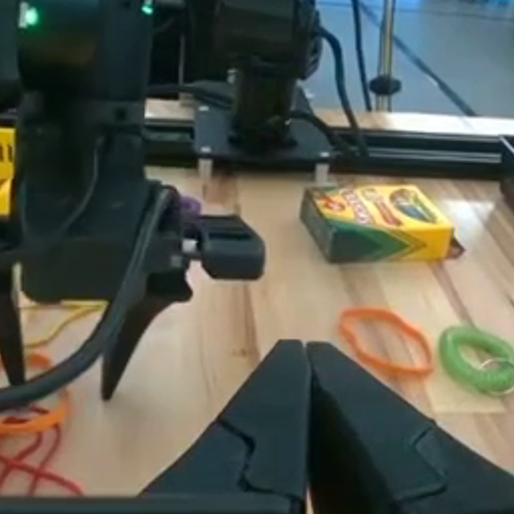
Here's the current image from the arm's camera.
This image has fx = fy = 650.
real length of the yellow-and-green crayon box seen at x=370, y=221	0.108 metres.
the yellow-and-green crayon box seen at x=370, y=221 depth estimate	0.478 metres.
